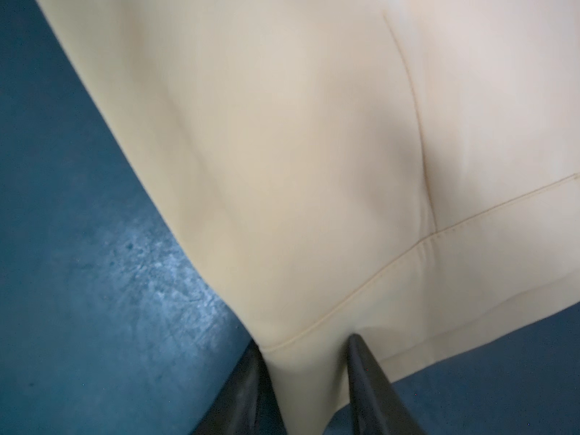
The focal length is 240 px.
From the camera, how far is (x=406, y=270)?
0.097 m

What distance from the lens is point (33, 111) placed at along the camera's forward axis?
10.1 centimetres

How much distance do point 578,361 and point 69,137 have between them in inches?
9.32

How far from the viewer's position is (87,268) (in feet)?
0.330

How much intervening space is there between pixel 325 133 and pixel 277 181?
0.025 metres

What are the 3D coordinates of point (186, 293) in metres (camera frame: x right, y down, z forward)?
(-0.041, 0.028, 0.101)

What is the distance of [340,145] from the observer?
0.309 ft

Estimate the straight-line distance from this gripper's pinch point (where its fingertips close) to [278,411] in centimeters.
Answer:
2.6

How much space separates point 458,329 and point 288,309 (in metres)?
0.074

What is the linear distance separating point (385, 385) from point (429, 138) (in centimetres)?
8.5

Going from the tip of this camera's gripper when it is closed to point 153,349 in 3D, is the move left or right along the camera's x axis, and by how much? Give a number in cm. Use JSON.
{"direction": "left", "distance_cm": 5.8}

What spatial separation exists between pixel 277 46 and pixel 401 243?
8.6 centimetres

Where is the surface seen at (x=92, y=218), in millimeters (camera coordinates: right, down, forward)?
(-77, 0, 101)

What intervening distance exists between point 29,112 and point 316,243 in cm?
12.1

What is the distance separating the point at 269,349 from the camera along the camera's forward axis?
9.1cm

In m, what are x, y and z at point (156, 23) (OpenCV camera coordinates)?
(-0.047, -0.064, 0.087)

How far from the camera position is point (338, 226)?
9.6cm

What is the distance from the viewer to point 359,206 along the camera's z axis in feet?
0.314

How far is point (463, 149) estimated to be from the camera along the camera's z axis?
0.096 metres

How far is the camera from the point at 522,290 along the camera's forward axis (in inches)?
4.02

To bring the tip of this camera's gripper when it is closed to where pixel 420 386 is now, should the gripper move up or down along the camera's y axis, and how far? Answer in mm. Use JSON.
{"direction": "down", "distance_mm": 19}

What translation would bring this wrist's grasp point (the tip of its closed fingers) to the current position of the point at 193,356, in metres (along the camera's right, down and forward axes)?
(-0.043, 0.004, 0.006)
